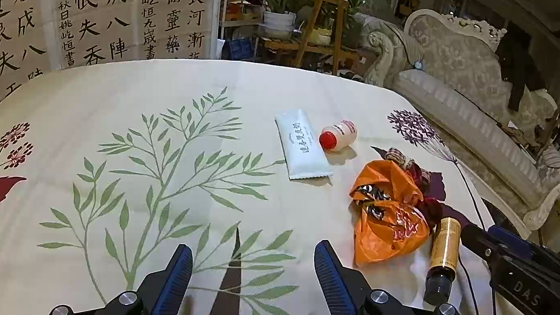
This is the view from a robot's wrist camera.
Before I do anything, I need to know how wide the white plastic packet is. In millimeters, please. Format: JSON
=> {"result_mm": 33}
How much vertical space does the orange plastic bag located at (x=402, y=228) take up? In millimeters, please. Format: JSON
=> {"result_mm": 46}
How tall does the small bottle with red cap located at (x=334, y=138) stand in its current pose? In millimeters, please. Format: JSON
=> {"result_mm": 24}
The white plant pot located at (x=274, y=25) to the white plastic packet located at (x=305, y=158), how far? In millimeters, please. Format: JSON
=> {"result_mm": 1070}
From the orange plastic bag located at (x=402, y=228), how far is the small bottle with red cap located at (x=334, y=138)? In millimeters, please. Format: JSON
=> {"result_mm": 112}
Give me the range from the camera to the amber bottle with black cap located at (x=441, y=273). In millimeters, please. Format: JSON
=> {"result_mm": 129}
